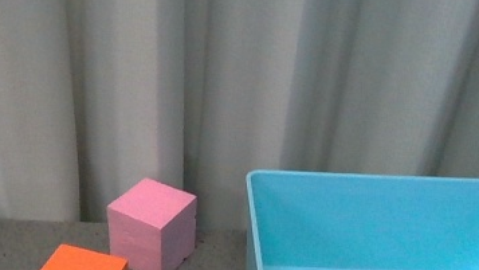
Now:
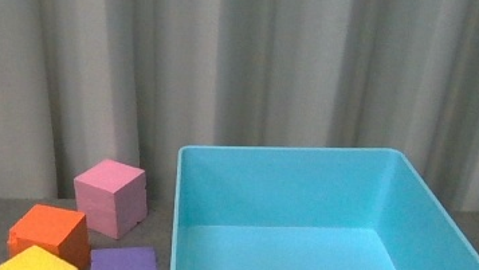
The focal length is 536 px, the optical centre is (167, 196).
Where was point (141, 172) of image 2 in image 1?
[192, 199]
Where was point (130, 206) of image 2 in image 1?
[177, 241]
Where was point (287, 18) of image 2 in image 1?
[381, 5]
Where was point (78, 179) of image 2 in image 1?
[113, 206]
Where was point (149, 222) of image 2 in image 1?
[198, 258]
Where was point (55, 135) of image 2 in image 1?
[79, 144]
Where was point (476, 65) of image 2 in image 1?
out of view
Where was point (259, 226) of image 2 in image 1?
[336, 268]
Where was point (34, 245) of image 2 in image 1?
out of view
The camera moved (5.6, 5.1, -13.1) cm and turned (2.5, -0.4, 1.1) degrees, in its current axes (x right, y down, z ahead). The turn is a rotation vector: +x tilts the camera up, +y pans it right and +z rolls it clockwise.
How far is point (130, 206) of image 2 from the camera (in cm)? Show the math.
Same point in image 1: (177, 241)
Lens distortion: small
Without the rotation = (177, 241) rotated by (-2.5, 0.4, -1.1) degrees = (182, 264)
Shift in y = 264 - 206 = 58 px
Pixels from centre = 264 - 196 = 68 px
Depth = (focal length * move down - pixels from centre * move ahead) / shift = (536 * 5.1 - 68 * (-13.1)) / 58 = (2733.6 - (-890.8)) / 58 = 3624.4 / 58 = 62.5 cm
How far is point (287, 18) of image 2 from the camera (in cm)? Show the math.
Same point in image 1: (381, 5)
Lens distortion: small
Without the rotation = (381, 5) rotated by (-2.5, 0.4, -1.1) degrees = (379, 26)
Shift in x = 379 - 287 = 92 px
Pixels from centre = 379 - 167 = 212 px
Depth = (focal length * move right - pixels from centre * move ahead) / shift = (536 * 5.6 - 212 * (-13.1)) / 92 = (3001.6 - (-2777.2)) / 92 = 5778.8 / 92 = 62.8 cm
